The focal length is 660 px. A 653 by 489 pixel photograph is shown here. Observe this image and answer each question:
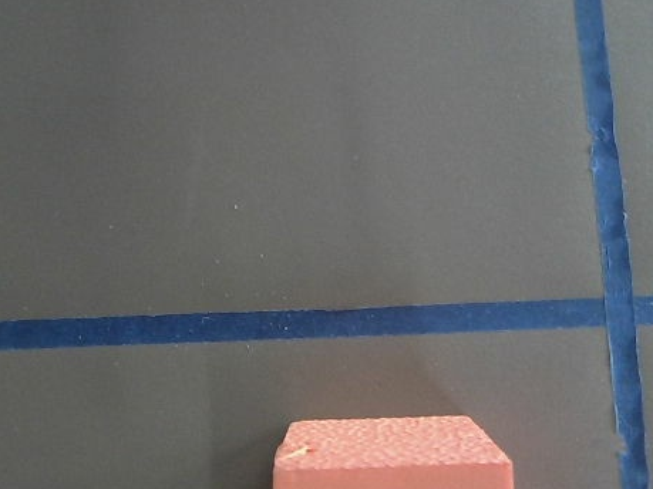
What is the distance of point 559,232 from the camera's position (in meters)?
0.228

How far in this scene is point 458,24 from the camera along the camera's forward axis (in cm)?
23.5

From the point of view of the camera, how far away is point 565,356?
0.736 ft

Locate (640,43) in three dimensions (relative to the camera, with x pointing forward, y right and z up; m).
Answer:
(0.233, 0.112, 0.072)

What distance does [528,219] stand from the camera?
22.9 centimetres

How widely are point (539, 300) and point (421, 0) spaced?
4.50 inches

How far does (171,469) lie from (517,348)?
12.4cm

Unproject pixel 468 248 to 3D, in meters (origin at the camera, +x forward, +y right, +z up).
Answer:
(0.228, 0.049, -0.001)

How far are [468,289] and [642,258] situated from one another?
0.061 m

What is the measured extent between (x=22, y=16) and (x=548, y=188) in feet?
0.647

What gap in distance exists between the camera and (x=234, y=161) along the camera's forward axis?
0.762 ft

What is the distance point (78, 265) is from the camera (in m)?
0.230

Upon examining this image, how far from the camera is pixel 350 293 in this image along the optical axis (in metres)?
0.228

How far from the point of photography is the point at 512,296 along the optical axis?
0.227 meters

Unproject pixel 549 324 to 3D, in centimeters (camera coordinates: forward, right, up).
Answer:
(22.5, 7.6, -2.7)

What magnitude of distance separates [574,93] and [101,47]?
16.9 centimetres

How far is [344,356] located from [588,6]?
0.497 ft

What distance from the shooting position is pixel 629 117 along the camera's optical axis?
0.231 meters
